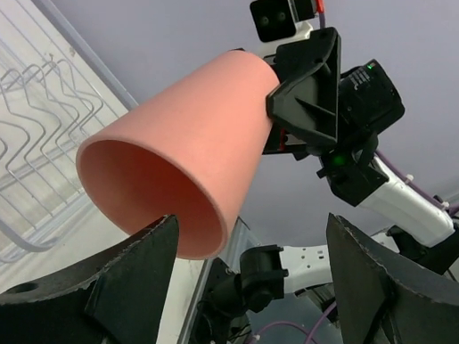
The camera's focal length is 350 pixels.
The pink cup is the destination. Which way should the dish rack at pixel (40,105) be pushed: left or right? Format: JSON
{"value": "right"}

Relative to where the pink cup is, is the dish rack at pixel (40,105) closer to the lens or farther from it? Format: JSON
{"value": "farther"}

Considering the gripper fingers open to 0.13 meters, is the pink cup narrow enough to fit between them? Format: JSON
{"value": true}

